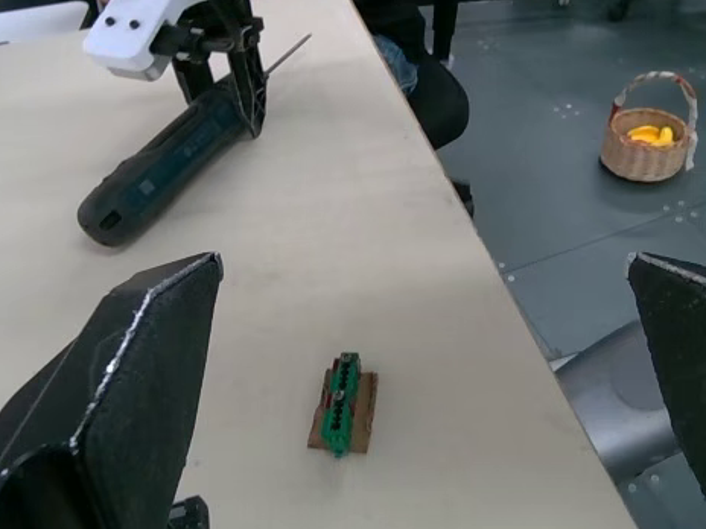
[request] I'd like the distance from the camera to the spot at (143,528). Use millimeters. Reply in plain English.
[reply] The range from the camera to the spot at (143,528) is 71 millimeters.
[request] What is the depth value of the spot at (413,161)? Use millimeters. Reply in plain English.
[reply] The z-distance from the camera to the spot at (413,161) is 407 millimeters.
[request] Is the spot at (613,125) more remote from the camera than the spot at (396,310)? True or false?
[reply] True.
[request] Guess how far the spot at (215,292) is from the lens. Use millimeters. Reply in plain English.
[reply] The camera depth at the spot at (215,292) is 101 millimeters.
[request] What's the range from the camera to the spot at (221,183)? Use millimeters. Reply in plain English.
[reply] The range from the camera to the spot at (221,183) is 414 millimeters.
